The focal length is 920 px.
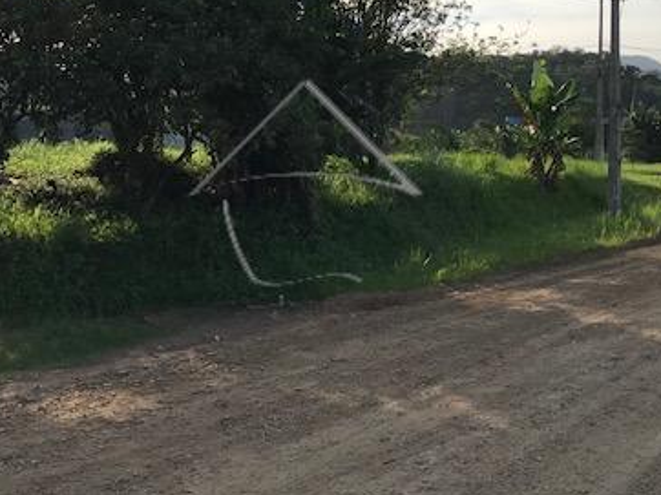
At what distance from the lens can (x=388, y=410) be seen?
6.42 metres

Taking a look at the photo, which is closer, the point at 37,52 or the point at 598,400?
the point at 598,400

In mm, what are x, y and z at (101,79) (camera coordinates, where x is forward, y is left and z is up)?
(9892, 2501, 1831)

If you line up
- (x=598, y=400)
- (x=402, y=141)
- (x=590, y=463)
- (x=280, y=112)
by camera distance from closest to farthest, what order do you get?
(x=590, y=463) < (x=598, y=400) < (x=280, y=112) < (x=402, y=141)

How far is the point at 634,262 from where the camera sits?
14952 mm

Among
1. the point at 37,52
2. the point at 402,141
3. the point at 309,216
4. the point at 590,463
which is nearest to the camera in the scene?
the point at 590,463

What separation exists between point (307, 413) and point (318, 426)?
0.30 m

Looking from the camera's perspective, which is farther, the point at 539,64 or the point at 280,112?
the point at 539,64

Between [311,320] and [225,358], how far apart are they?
1897 mm

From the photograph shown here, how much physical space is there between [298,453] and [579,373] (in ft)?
9.56

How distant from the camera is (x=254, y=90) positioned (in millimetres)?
11283

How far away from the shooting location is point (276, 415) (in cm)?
631

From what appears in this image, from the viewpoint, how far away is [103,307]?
9.68 meters

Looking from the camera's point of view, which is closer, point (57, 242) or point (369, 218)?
point (57, 242)

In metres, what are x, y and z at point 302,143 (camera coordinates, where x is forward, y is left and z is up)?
(11.77, 0.36, 1.34)

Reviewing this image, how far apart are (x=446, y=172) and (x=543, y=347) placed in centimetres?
1169

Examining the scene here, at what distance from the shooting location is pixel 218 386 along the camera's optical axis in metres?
7.11

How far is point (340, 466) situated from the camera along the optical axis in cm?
535

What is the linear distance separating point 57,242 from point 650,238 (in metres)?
12.4

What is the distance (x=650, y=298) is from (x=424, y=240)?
16.8ft

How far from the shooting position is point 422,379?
7245 millimetres

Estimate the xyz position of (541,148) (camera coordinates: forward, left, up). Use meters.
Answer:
(23.27, -5.31, 2.49)

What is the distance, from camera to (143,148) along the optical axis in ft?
42.3
